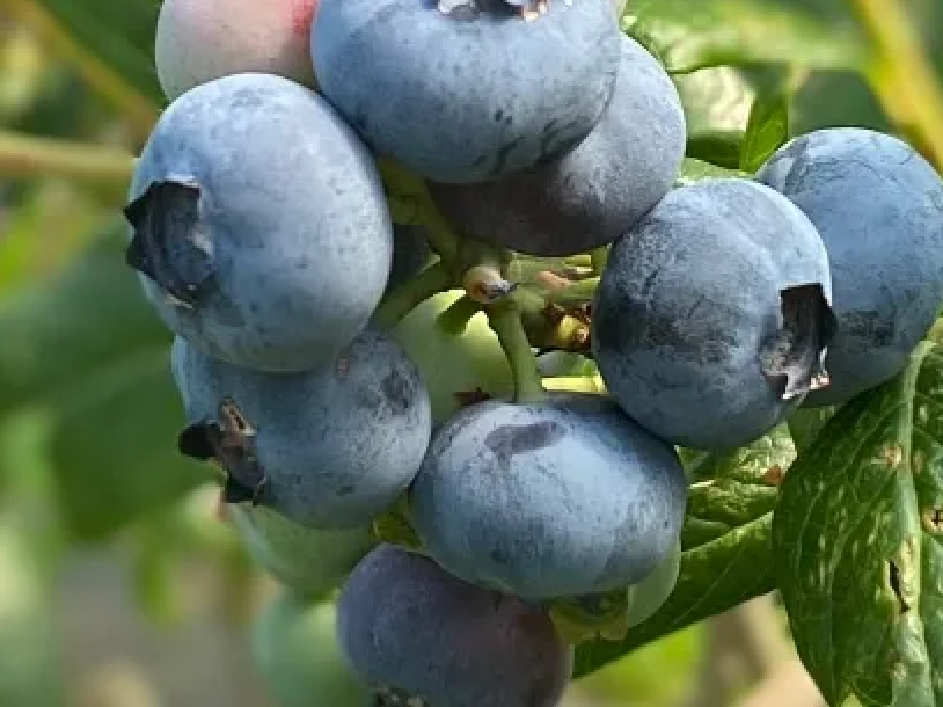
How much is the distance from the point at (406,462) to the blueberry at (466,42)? Roughly 24 mm
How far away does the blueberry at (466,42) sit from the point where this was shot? Roughly 146 mm
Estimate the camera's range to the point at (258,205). Roughly 144 mm
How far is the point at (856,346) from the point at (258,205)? Roughly 40 mm
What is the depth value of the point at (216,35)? Roughly 155 mm
